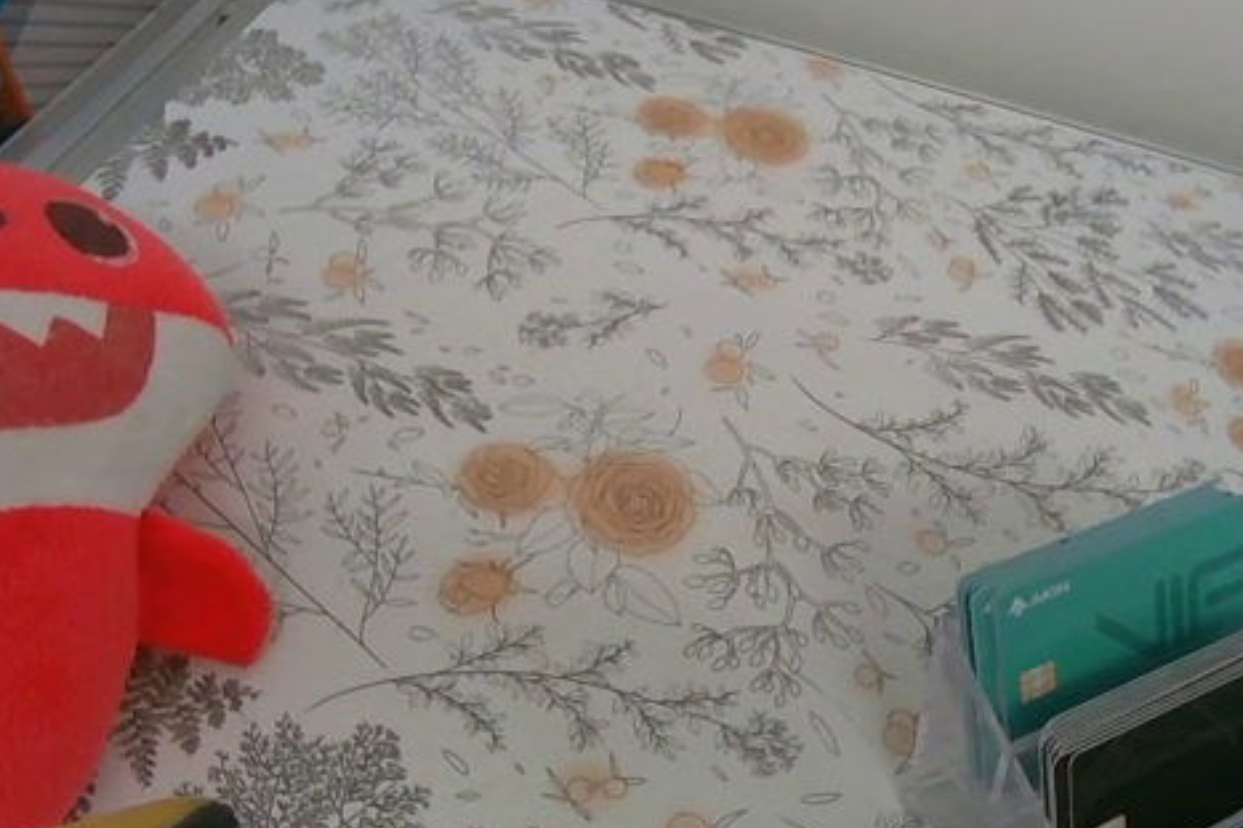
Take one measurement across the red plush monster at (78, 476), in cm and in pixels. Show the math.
Physical size ≈ 15.3 cm
Edge pixels: (78, 187), (78, 797)
Size in pixels = 797 - 187 = 610 px
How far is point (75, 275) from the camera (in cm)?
25.1
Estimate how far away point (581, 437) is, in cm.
34.4
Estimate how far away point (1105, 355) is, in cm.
40.8
